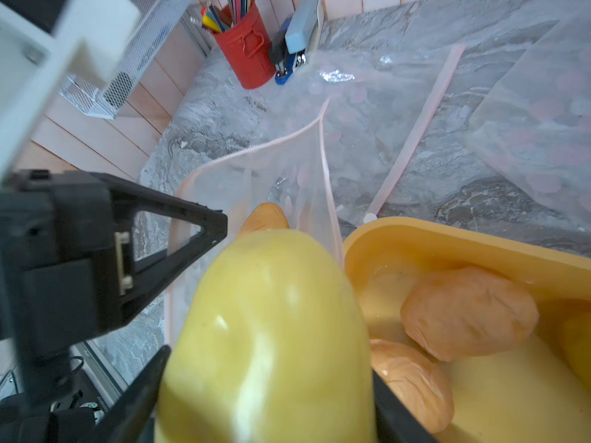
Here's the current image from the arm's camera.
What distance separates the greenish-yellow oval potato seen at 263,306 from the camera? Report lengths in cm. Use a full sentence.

The greenish-yellow oval potato seen at 263,306 lies at roughly 6.6cm from the camera.

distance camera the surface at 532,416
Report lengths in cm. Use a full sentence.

The camera is separated from the surface at 532,416 by 22.1cm.

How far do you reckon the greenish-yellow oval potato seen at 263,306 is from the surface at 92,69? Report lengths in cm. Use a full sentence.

The Euclidean distance from the greenish-yellow oval potato seen at 263,306 to the surface at 92,69 measures 11.0cm.

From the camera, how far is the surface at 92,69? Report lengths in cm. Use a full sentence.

The depth of the surface at 92,69 is 8.8cm.

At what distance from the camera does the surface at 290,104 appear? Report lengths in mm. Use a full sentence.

From the lens, the surface at 290,104 is about 461mm away.

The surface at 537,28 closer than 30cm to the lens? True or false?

False

